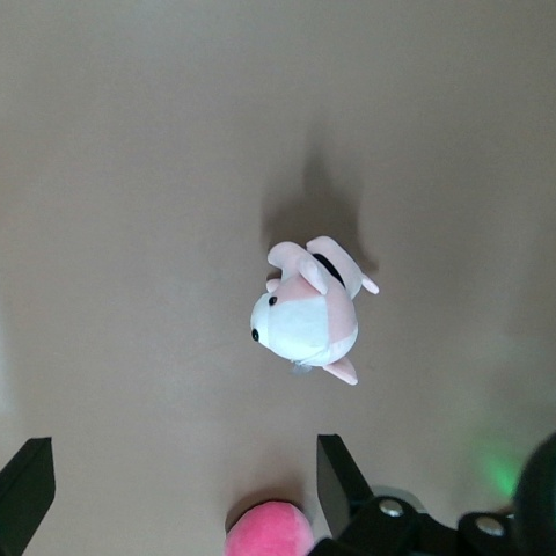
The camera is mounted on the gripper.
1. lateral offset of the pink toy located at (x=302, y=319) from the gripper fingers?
10.4 centimeters to the right
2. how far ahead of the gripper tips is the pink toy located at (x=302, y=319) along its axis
29.7 centimeters
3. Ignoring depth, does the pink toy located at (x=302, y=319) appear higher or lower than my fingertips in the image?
higher
